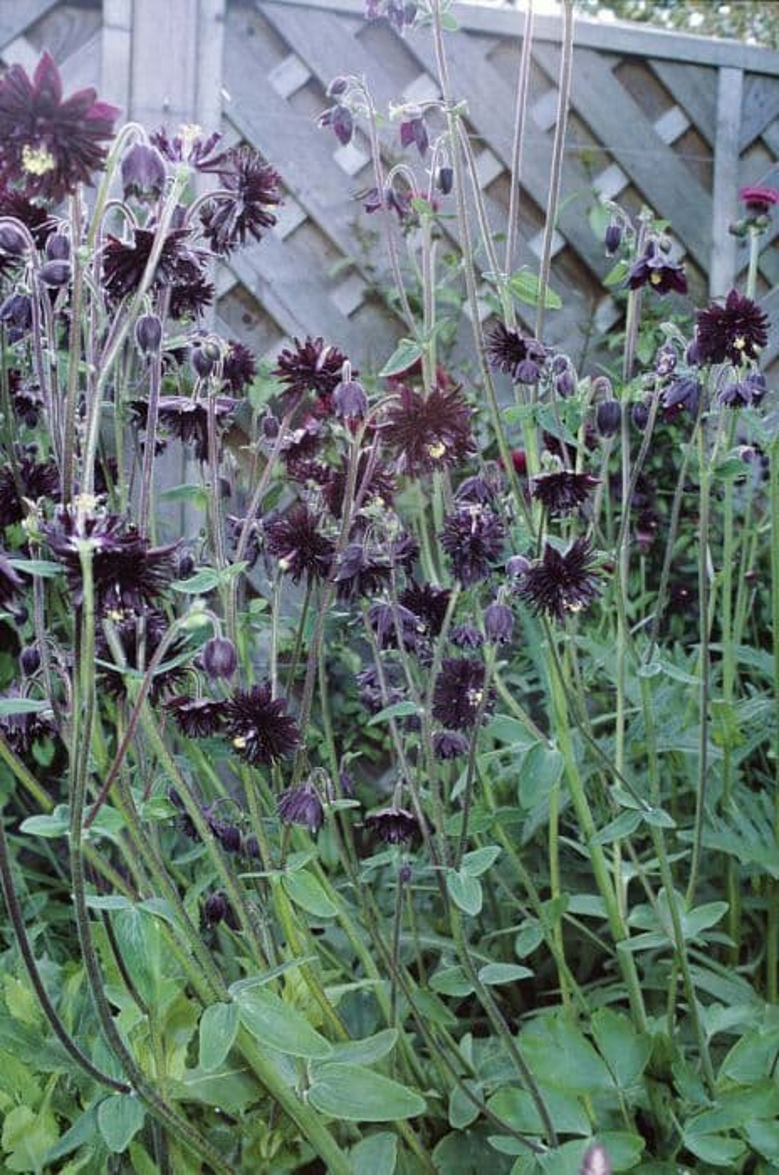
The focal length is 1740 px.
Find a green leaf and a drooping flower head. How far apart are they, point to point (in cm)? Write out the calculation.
Green leaf: at (361, 1095), depth ≈ 70.7 cm
Drooping flower head: at (240, 202), depth ≈ 73.1 cm
Offset across the image ≈ 37.2 cm
Depth offset = 73.1 - 70.7 = 2.4 cm
Distance = √(offset across the image² + depth offset²) = √(37.2² + 2.4²) = 37.3 cm
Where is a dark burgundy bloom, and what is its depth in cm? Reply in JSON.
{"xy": [111, 559], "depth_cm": 62.2}
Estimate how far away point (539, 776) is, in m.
0.794
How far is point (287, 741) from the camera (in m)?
0.743
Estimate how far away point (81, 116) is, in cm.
60.7
